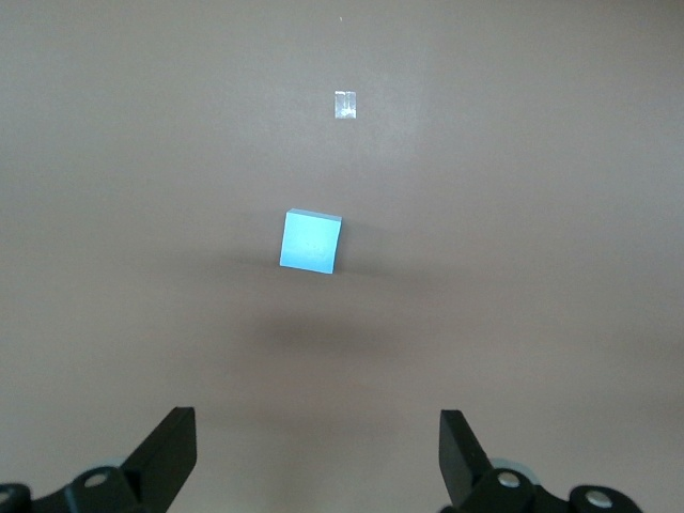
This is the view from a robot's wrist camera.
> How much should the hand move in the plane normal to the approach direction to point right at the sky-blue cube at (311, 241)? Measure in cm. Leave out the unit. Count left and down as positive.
(2.7, -5.8)
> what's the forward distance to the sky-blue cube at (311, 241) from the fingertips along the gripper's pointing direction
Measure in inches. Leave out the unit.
11.7
